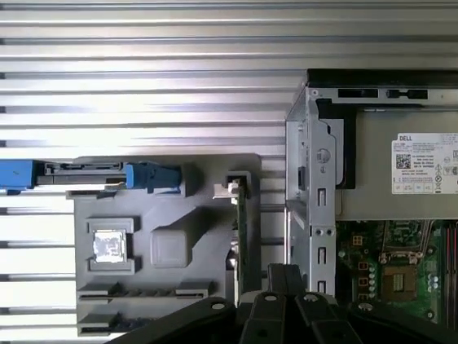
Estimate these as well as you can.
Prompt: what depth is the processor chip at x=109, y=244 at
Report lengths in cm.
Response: The depth is 35.8 cm.

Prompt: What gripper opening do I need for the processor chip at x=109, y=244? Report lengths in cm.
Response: Somewhere near 3.7 cm.

